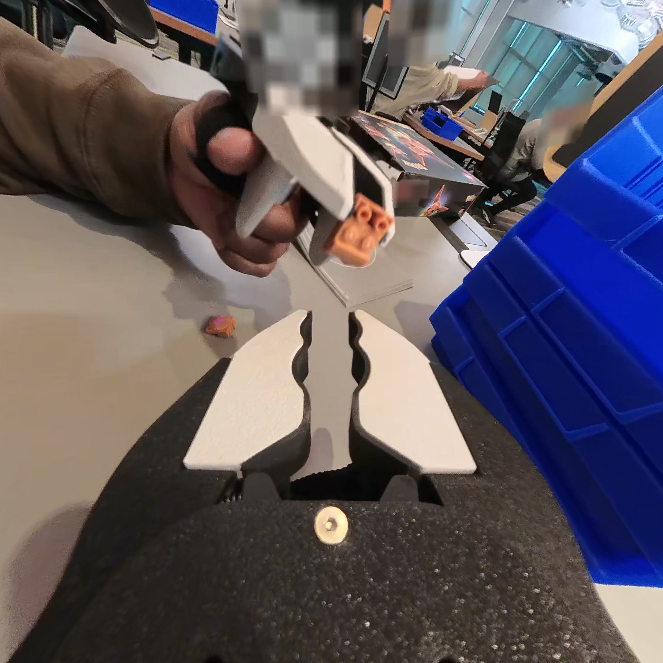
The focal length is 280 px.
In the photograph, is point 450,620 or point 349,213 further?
point 349,213

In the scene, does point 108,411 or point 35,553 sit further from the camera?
point 108,411

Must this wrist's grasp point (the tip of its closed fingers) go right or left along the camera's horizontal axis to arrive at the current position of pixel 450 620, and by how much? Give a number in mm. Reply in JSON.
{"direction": "right", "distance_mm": 18}

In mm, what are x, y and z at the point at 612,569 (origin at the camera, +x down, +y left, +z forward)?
(123, -145, 144)

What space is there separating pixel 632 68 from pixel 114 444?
739 millimetres

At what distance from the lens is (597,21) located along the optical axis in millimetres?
4438

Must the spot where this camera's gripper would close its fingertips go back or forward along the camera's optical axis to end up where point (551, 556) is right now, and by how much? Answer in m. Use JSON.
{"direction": "back", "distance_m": 0.094}

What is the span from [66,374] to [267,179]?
15.7 centimetres

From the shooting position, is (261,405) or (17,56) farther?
(17,56)

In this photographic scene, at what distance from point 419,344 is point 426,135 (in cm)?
236.7

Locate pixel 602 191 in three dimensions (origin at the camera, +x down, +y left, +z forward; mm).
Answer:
(-81, -156, 161)

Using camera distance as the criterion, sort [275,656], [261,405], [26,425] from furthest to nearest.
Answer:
[26,425] > [261,405] > [275,656]

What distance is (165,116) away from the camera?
0.18 metres

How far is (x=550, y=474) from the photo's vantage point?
0.17 metres

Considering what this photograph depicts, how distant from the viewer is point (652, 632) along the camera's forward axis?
0.19 meters

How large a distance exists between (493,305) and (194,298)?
235 mm

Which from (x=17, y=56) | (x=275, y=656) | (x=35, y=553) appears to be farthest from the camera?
(x=17, y=56)

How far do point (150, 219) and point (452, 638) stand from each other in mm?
324

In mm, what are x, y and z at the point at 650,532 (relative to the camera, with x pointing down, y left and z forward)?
(94, -149, 130)

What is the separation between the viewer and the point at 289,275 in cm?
28.4

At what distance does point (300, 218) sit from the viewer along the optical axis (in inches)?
6.89

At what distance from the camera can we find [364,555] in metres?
0.05

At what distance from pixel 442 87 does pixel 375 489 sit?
272.1 centimetres

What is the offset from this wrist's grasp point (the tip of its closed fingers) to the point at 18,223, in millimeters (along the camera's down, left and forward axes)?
(-71, 229, 60)

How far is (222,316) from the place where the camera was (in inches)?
8.26

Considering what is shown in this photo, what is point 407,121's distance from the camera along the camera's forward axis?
2.12 m

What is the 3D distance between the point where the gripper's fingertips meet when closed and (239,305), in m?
0.12
